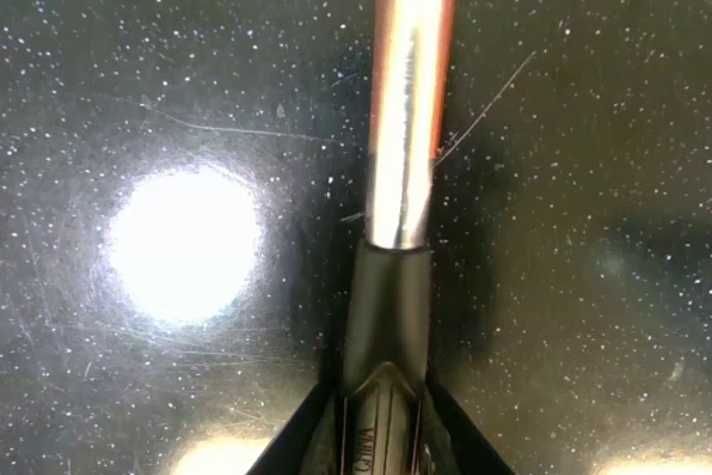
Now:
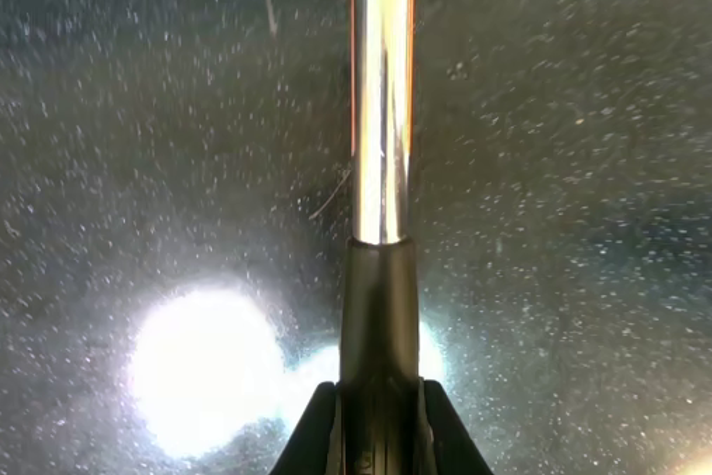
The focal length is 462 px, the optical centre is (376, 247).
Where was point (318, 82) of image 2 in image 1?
out of view
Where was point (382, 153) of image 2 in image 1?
moved
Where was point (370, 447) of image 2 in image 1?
moved
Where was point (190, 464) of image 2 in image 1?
out of view
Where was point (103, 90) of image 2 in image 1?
out of view
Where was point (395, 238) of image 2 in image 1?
moved
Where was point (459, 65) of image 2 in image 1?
out of view
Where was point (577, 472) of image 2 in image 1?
out of view
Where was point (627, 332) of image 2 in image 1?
out of view
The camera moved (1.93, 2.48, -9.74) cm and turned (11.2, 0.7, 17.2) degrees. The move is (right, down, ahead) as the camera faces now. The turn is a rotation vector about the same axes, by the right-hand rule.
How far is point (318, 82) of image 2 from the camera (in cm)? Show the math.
Match in image 1: out of view, so can't triangulate
Depth by eye ≈ 17.9 cm
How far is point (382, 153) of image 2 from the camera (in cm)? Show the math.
Match in image 1: it moved, so can't triangulate
Depth by eye ≈ 8.1 cm
